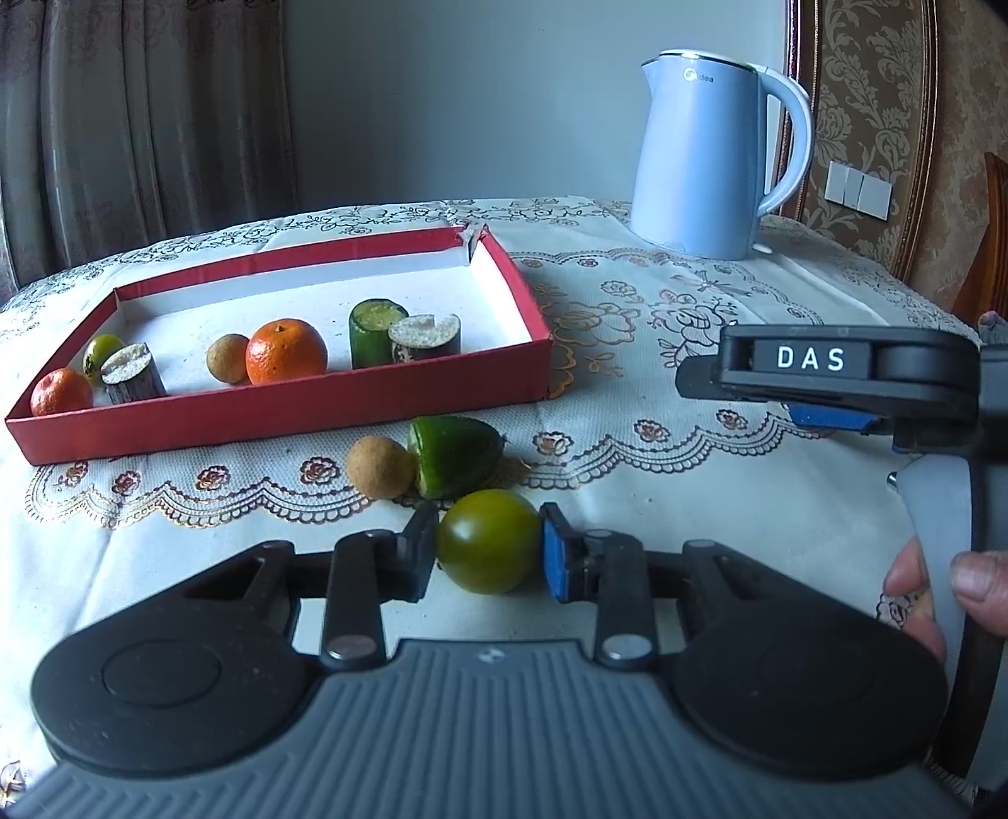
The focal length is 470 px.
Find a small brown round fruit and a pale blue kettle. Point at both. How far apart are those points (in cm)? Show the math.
Small brown round fruit: pixel (380, 468), depth ≈ 16.9 cm
Pale blue kettle: pixel (712, 158), depth ≈ 40.0 cm
Offset across the image ≈ 38.5 cm
Depth offset = 40.0 - 16.9 = 23.1 cm
Distance = √(offset across the image² + depth offset²) = √(38.5² + 23.1²) = 44.9 cm
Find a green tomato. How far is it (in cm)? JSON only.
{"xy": [490, 542], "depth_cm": 12.9}
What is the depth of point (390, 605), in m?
0.141
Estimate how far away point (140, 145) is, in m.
0.609
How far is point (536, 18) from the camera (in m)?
0.783
